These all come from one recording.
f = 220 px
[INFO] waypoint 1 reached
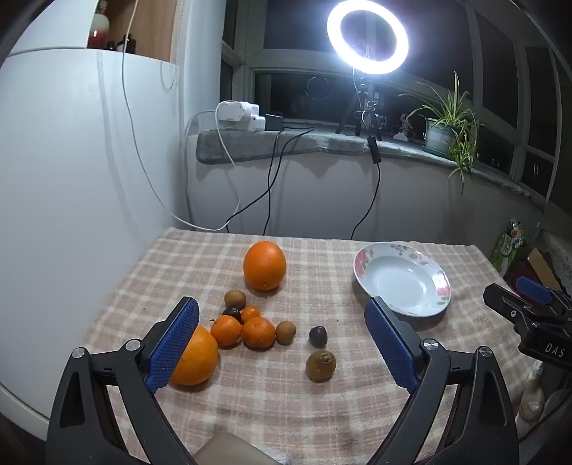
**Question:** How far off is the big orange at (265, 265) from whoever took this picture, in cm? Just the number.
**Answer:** 29.9

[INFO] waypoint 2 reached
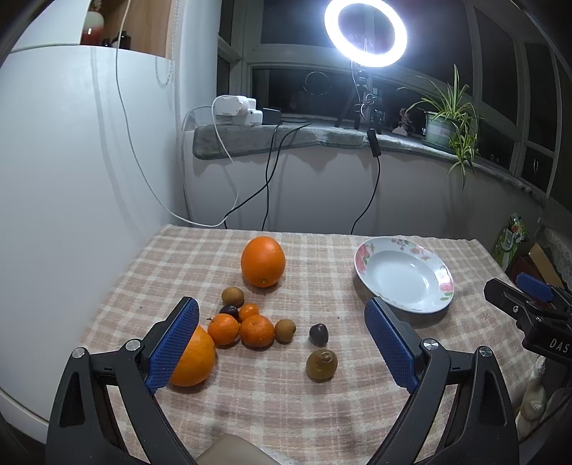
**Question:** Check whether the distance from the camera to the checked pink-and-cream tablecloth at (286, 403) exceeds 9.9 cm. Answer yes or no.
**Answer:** yes

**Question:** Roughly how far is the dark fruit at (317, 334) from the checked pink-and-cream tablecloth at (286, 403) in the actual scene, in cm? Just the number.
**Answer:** 8.7

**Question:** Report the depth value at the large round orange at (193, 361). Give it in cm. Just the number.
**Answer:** 16.6

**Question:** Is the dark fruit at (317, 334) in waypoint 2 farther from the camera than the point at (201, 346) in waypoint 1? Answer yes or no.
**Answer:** yes

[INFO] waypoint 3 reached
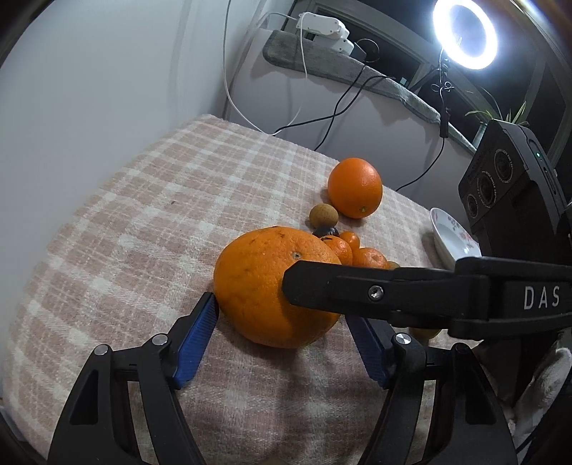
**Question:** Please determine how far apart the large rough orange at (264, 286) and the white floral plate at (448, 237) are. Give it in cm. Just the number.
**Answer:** 37.8

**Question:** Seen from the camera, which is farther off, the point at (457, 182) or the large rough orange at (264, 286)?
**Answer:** point at (457, 182)

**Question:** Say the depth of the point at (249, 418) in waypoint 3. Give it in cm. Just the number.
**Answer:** 8.7

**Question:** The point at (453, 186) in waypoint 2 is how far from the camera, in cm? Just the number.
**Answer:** 51.0

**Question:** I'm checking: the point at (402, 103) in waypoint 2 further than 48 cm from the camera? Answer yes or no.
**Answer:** yes

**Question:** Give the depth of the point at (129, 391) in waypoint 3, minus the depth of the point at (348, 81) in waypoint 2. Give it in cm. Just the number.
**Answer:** -92.0

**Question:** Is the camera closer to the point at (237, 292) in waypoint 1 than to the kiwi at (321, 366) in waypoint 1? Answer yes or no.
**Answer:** no

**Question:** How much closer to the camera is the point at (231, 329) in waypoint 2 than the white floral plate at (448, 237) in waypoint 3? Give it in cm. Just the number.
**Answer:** 9.0

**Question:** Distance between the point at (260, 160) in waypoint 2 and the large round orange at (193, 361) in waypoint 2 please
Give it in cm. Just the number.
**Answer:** 46.3

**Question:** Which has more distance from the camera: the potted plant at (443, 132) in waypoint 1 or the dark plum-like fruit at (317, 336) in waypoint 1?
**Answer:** potted plant

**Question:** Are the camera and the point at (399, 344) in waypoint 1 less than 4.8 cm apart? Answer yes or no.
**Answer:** no

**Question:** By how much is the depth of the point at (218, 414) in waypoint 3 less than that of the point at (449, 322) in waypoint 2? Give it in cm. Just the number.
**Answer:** 16.0

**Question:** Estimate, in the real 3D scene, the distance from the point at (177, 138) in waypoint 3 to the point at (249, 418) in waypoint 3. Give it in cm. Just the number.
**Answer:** 29.5

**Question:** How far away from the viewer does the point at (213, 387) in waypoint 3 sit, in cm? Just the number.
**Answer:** 9.3

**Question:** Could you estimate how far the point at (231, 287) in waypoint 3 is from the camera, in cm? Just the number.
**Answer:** 10.1

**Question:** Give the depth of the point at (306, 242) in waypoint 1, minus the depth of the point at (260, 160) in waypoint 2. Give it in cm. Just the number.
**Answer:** -8.0

